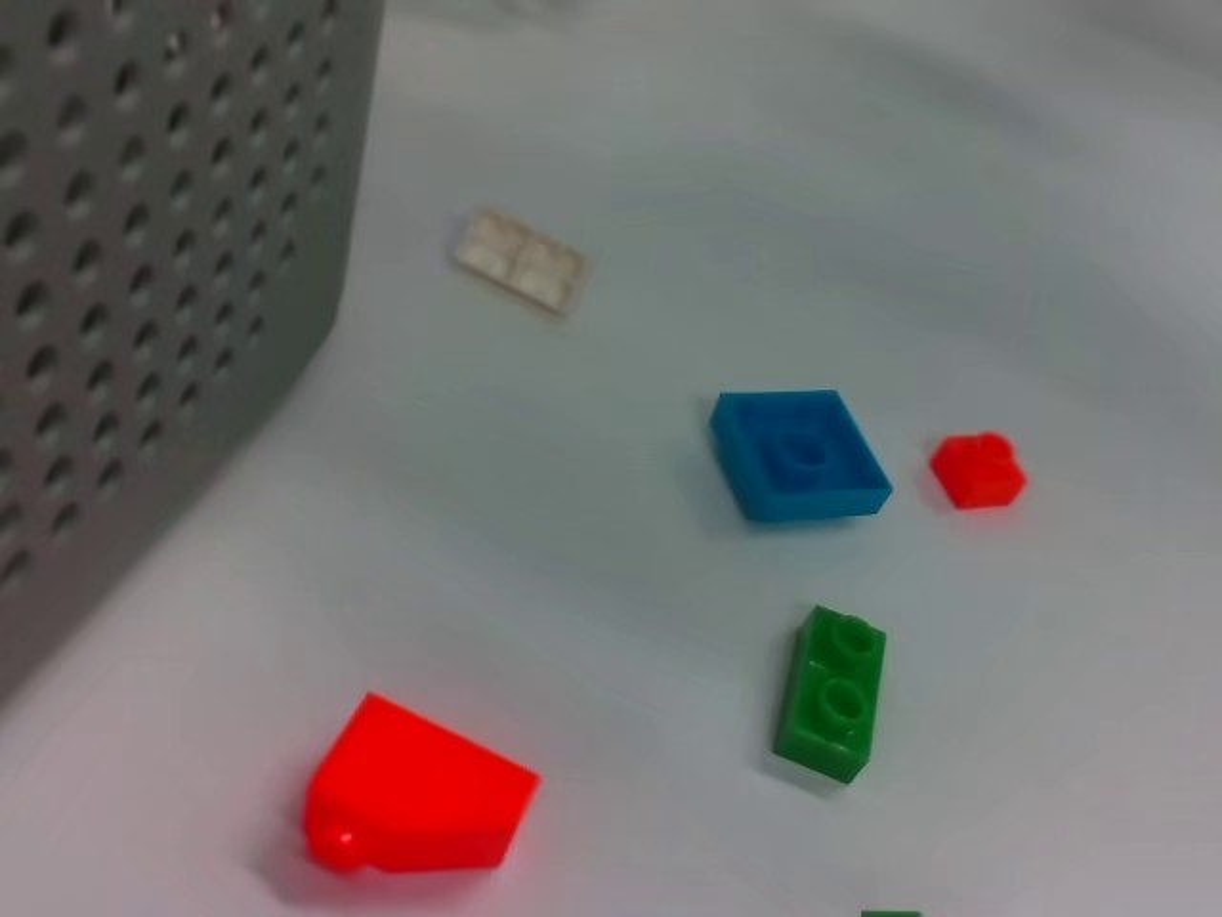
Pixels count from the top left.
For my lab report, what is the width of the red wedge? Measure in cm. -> 2 cm
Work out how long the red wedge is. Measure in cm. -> 3 cm
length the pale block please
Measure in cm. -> 3 cm
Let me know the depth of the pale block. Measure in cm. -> 29 cm
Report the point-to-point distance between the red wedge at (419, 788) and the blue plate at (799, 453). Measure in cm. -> 12 cm
